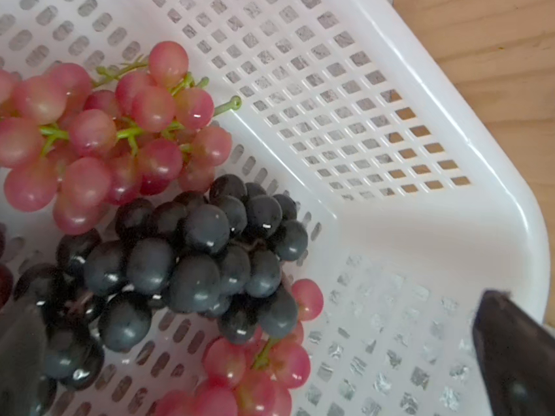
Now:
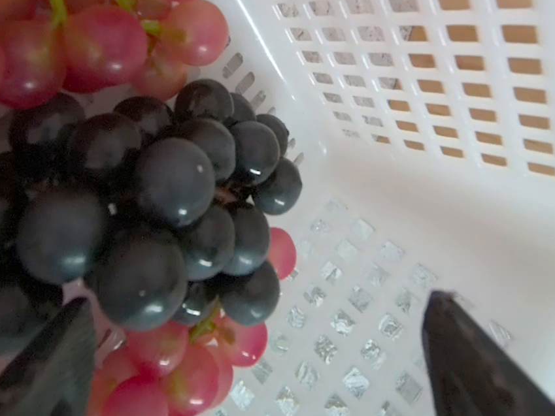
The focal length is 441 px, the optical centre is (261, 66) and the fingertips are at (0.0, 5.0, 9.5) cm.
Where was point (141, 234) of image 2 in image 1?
[189, 257]
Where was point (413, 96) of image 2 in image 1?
[367, 156]
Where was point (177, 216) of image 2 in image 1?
[208, 246]
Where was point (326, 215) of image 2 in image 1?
[348, 269]
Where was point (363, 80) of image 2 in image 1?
[334, 153]
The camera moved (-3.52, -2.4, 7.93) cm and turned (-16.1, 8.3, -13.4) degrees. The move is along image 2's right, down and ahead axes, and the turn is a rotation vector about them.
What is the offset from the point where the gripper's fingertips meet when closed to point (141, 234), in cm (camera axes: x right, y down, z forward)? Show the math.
Match in image 1: (189, 257)
Lens distortion: small
Corrected for the turn = (189, 257) rotated by (16.1, -8.3, 13.4) degrees = (102, 100)
Disparity in y = 100 - 234 = -134 px
Pixels from centre = 100 - 66 = 34 px
Depth = (focal length × move down - pixels from centre × move ahead) / disparity = (441 × (-2.4) - 34 × 7.93) / (-134) = (-1058.4 - 269.62) / (-134) = -1328.02 / (-134) = 9.9 cm
Right of the camera ≈ -2.7 cm
Down from the camera ≈ 3.6 cm
From the fingertips = (right, down, depth) - fingertips = (-2.7, 3.6, 9.9) - (0.0, 5.0, 9.5) = (-2.7, -1.4, 0.4) cm
Between the fingers? maybe
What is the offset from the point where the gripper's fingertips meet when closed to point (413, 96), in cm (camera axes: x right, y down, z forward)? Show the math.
Match in image 1: (367, 156)
Lens distortion: small
Corrected for the turn = (367, 156) rotated by (16.1, -8.3, 13.4) degrees = (291, 45)
Disparity in x = 291 - 413 = -122 px
Pixels from centre = 291 - 261 = 30 px
Depth = (focal length × move right - pixels from centre × move ahead) / disparity = (441 × (-3.52) - 30 × 7.93) / (-122) = (-1552.32 - 237.9) / (-122) = -1790.22 / (-122) = 14.7 cm
Right of the camera = (x - centre x) × depth / focal length = (413 - 261) × 14.7 / 441 = 5.1 cm
Down from the camera = (y - centre y) × depth / focal length = (96 - 66) × 14.7 / 441 = 1.0 cm
From the fingertips = (right, down, depth) - fingertips = (5.1, 1.0, 14.7) - (0.0, 5.0, 9.5) = (5.1, -4.0, 5.2) cm
Between the fingers? no
